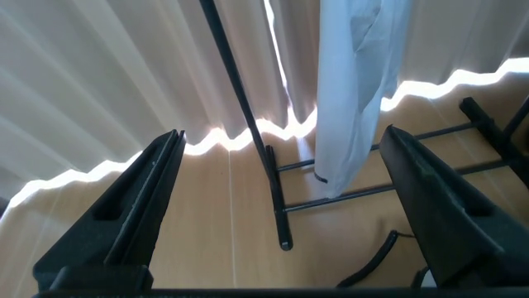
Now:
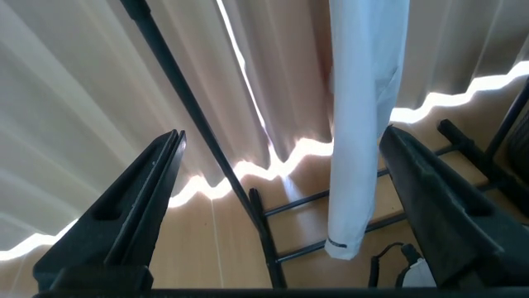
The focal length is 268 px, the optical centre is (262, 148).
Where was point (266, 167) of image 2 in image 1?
[283, 127]
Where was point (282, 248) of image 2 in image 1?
[289, 201]
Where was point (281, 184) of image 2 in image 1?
[295, 144]
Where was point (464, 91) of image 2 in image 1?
[494, 71]
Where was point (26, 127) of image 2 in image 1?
[73, 62]
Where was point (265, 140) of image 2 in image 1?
[286, 101]
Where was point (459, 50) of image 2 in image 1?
[494, 23]
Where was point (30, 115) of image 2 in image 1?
[77, 50]
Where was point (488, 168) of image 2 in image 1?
[503, 147]
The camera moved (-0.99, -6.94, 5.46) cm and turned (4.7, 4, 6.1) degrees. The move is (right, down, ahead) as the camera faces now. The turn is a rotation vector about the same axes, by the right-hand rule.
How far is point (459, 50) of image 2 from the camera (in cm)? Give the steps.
In image 1: (494, 23)
Lens distortion: small
With the camera's turn undone = (494, 23) rotated by (-4.7, -4, -6.1) degrees = (444, 34)
Disparity in y = 34 - 50 = -16 px
Pixels from centre = 34 - 148 = -114 px
Depth = (focal length * move down - pixels from centre * move ahead) / disparity = (268 * (-6.94) - (-114) * 5.46) / (-16) = (-1859.92 - (-622.44)) / (-16) = -1237.48 / (-16) = 77.3 cm
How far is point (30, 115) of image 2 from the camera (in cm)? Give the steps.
In image 1: (77, 50)
Lens distortion: small
With the camera's turn undone = (77, 50) rotated by (-4.7, -4, -6.1) degrees = (44, 91)
Disparity in y = 91 - 115 = -24 px
Pixels from centre = 91 - 148 = -57 px
Depth = (focal length * move down - pixels from centre * move ahead) / disparity = (268 * (-6.94) - (-57) * 5.46) / (-24) = (-1859.92 - (-311.22)) / (-24) = -1548.7 / (-24) = 64.5 cm
